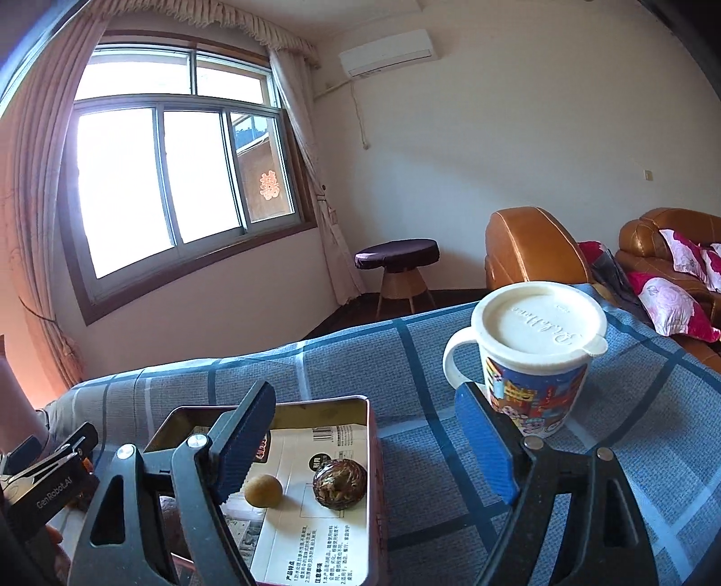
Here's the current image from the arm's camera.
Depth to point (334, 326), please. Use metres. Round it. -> The camera's distance to point (334, 326) comes out to 2.2m.
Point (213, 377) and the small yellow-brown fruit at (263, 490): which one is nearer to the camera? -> Between the small yellow-brown fruit at (263, 490) and point (213, 377), the nearer to the camera turns out to be the small yellow-brown fruit at (263, 490).
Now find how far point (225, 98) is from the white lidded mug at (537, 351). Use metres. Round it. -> The real-world distance between the white lidded mug at (537, 351) and point (225, 98) is approximately 2.1m.
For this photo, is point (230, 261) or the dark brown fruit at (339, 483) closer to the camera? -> Between point (230, 261) and the dark brown fruit at (339, 483), the one more in the foreground is the dark brown fruit at (339, 483).
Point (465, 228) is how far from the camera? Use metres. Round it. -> In this image, the depth of point (465, 228) is roughly 2.1m.
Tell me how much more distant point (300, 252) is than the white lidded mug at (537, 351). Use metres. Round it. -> In this image, point (300, 252) is behind the white lidded mug at (537, 351) by roughly 1.9m.
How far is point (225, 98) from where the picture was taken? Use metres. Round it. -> The camera is separated from point (225, 98) by 1.3m.
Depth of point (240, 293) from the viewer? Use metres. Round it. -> Point (240, 293) is at a depth of 1.5m.
